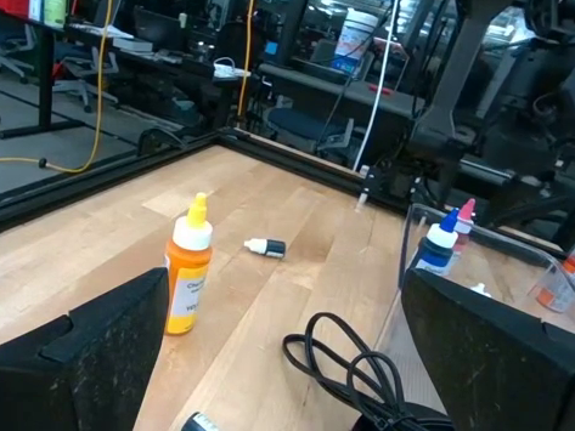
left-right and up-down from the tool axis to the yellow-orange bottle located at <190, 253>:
4.8 cm to the left and 6.9 cm down
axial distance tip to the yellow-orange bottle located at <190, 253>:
16.9 cm
